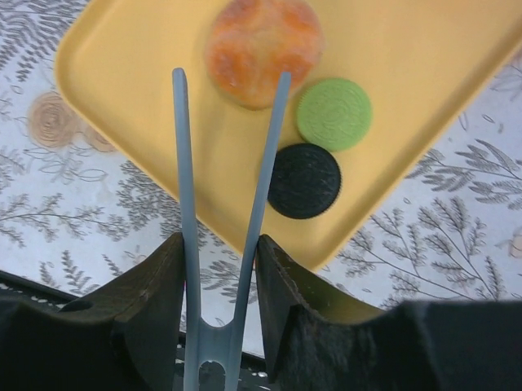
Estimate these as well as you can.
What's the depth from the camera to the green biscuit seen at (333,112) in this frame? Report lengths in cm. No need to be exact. 21 cm.
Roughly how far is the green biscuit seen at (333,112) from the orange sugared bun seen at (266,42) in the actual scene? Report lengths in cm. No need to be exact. 6 cm.
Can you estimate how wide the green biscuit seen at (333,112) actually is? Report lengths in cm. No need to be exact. 4 cm.
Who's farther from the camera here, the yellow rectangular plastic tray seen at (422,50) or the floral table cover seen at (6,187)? The floral table cover.
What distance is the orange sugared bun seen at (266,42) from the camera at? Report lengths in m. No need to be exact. 0.19 m.
